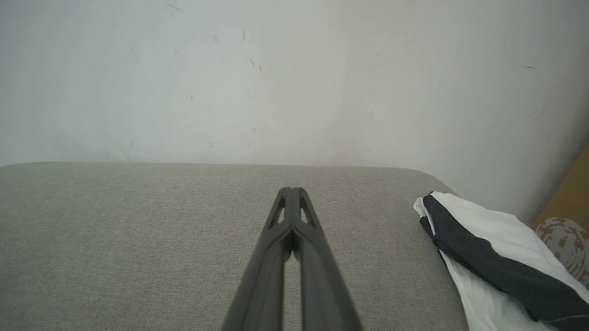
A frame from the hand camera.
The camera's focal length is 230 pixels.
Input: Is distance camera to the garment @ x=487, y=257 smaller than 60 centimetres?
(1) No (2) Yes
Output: (2)
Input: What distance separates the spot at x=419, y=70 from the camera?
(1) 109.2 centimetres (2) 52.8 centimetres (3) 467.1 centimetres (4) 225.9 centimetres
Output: (2)
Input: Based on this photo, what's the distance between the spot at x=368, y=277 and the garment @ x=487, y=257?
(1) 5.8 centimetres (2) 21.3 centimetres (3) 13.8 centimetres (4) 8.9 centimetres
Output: (3)
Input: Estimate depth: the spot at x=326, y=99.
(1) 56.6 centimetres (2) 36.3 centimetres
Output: (1)
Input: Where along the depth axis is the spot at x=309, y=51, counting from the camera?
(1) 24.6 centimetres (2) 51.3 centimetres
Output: (2)
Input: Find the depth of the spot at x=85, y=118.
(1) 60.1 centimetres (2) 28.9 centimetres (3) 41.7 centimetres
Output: (1)
